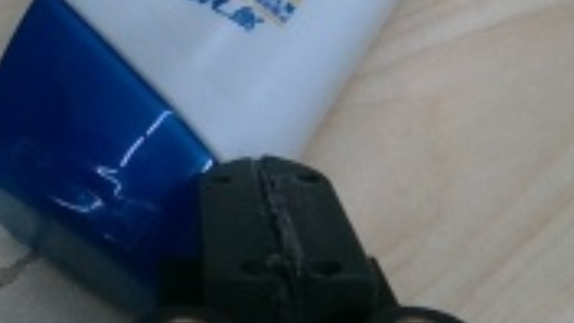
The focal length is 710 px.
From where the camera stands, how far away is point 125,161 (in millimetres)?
105

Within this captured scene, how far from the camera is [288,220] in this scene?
0.09 metres

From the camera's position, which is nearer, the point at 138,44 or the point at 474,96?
the point at 138,44

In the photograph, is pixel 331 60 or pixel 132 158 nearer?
pixel 132 158

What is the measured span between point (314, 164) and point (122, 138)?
5.0 centimetres

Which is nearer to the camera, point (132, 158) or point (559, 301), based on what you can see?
point (132, 158)

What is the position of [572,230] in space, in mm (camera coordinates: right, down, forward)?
(56, 14, 150)

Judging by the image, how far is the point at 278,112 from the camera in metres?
0.11

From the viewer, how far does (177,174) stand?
97mm

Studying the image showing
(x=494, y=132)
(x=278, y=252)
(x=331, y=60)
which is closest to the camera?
(x=278, y=252)

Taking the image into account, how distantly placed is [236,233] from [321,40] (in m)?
0.05

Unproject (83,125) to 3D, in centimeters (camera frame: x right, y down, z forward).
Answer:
(-3.1, -0.6, 10.5)

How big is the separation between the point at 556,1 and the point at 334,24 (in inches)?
2.91

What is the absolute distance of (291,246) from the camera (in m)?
0.08

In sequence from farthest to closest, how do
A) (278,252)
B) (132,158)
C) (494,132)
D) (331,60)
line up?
(494,132)
(331,60)
(132,158)
(278,252)

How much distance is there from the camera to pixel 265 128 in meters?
0.10

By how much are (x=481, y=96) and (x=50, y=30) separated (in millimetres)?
94

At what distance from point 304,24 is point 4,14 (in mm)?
68

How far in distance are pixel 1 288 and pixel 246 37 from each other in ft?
0.21

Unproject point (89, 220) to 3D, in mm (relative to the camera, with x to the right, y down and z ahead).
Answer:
(-30, 9, 104)

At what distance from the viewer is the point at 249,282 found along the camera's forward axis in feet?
0.25

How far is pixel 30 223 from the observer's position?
11.3 cm

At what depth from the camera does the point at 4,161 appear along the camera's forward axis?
0.10 metres
